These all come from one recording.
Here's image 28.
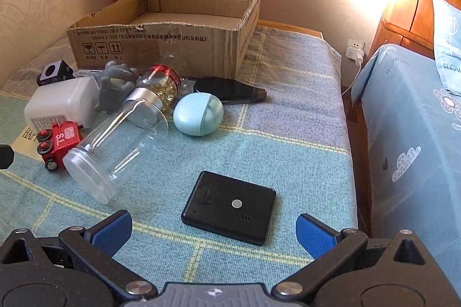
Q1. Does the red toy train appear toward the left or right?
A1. left

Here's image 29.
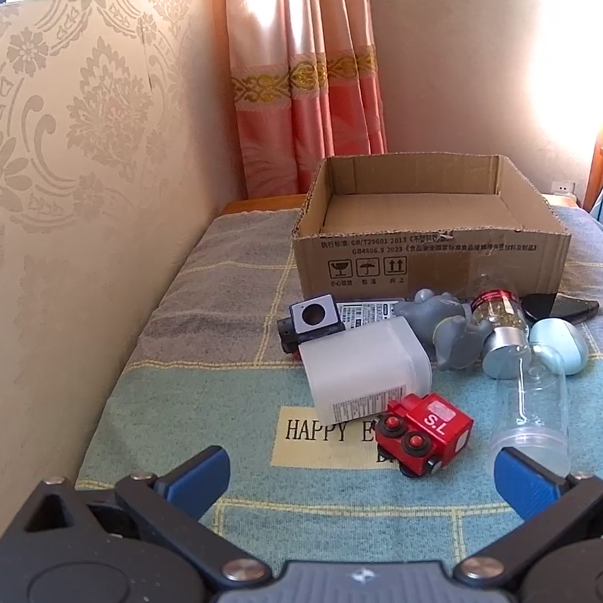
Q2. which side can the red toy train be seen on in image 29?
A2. right

